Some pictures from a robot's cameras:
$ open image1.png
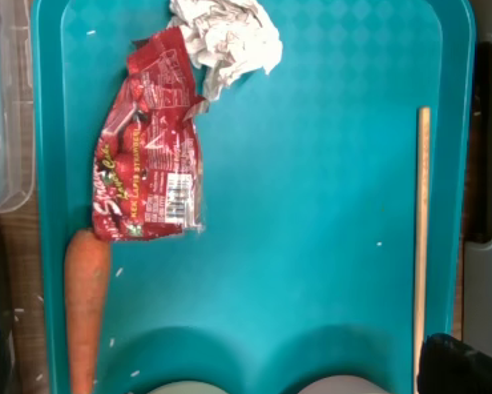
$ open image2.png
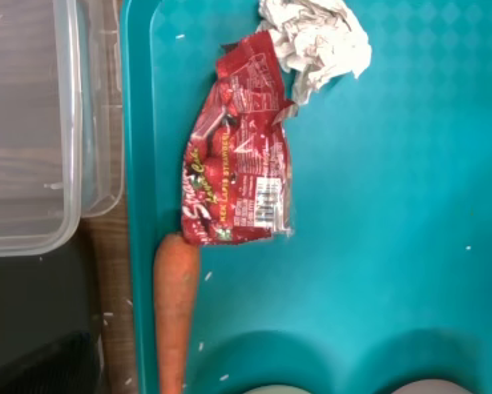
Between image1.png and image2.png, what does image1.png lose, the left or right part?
left
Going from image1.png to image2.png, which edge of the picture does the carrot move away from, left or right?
left
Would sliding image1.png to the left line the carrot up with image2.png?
no
